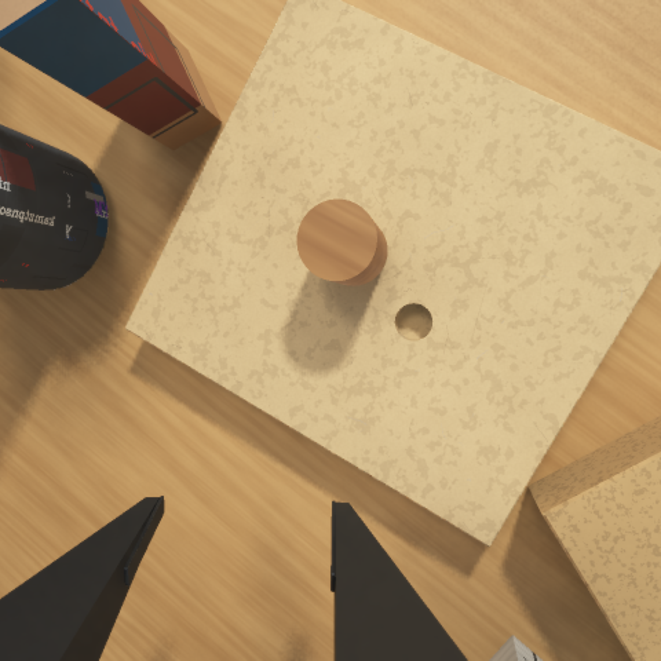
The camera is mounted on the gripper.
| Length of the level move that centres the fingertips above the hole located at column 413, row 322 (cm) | 6 centimetres |
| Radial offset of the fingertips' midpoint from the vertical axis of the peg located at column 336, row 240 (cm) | 7 centimetres |
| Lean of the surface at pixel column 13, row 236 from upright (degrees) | 0 deg |
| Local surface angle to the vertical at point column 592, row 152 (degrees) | 90 deg |
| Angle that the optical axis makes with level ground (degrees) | 79 deg |
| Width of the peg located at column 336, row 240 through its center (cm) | 2 centimetres |
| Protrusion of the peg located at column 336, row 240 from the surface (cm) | 3 centimetres |
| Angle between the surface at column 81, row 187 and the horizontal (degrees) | 90 deg |
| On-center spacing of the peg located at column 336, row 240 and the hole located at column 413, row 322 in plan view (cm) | 3 centimetres |
